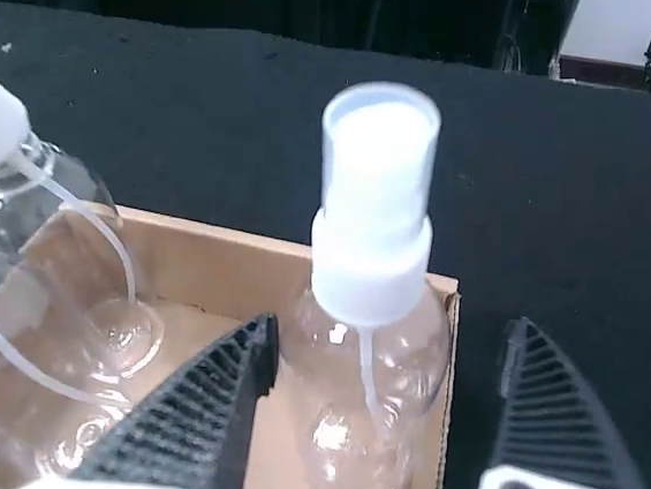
Relative to the camera, the spot at x=272, y=215 sits at a depth of 0.26 m.
Relative to the camera, the spot at x=0, y=428 sits at a depth of 0.18 m.
Relative to the camera, the spot at x=516, y=76 sits at a depth of 0.32 m.
Relative to the camera, the spot at x=598, y=243 sits at a depth of 0.24 m.
